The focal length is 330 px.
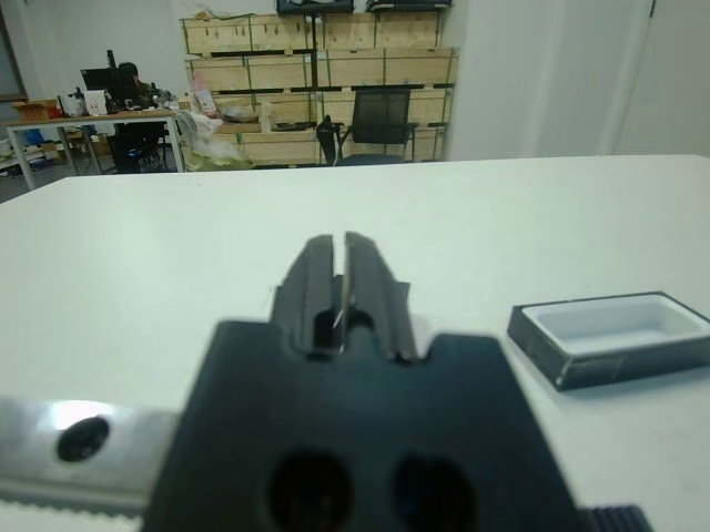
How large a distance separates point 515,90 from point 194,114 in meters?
2.02

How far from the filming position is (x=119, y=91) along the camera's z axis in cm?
254.6

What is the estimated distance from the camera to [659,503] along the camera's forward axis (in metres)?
0.12

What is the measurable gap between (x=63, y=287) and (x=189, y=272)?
0.328ft

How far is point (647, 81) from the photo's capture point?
5.229 feet

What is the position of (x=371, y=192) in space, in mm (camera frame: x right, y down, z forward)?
(52, -111, 479)

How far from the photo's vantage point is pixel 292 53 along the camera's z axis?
2.11 m

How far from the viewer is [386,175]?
563 millimetres

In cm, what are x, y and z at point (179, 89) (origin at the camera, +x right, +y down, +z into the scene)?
(-141.8, -162.2, 296.2)

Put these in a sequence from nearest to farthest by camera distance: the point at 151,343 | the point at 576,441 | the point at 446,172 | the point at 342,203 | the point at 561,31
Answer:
the point at 576,441, the point at 151,343, the point at 342,203, the point at 446,172, the point at 561,31

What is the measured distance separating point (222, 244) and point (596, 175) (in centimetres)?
57.1

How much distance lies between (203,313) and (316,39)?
250.1 cm

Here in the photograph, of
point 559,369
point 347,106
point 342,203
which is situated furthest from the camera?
point 347,106

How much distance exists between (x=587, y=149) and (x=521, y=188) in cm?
195.6

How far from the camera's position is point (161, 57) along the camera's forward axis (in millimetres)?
2877

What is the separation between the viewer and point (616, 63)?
166.1 cm

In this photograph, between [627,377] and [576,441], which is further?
[627,377]

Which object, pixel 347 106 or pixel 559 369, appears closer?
pixel 559 369

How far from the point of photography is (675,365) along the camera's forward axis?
167 millimetres

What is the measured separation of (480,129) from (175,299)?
7.477ft

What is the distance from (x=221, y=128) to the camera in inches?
89.93

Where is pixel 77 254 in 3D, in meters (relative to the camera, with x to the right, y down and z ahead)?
(-0.259, -0.013, 0.326)

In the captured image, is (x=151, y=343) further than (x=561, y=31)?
No
